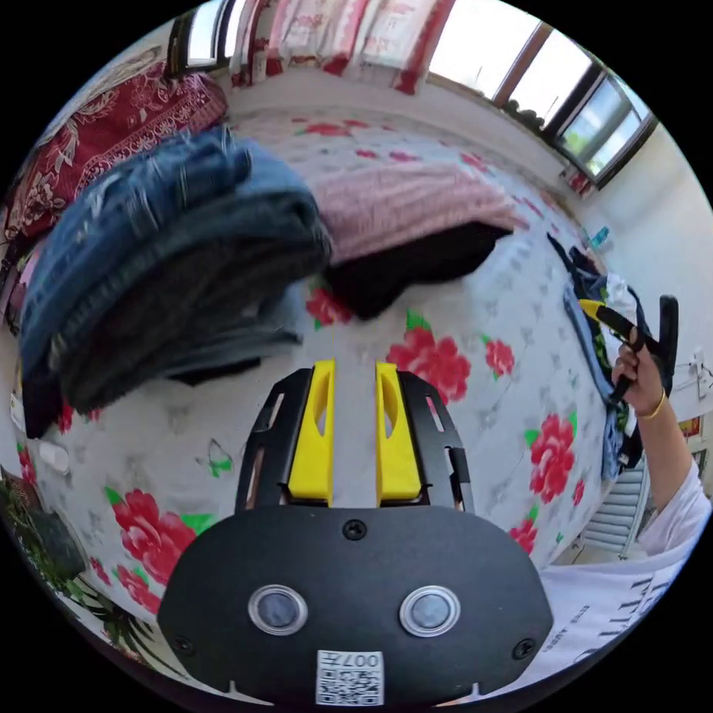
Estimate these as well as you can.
[INFO] range to the surface at 469,391: 32 centimeters
[INFO] the surface at 180,479 → the flowered bed cover at 464,387 length: 45 centimeters
[INFO] depth order the surface at 481,277 vs the flowered bed cover at 464,387 - farther: the surface at 481,277
[INFO] distance camera to the surface at 180,479: 21 centimeters
[INFO] distance from camera to the surface at 540,428: 33 centimeters
[INFO] viewer distance to the surface at 528,413: 33 centimeters
[INFO] the surface at 204,429 distance from viewpoint: 24 centimeters
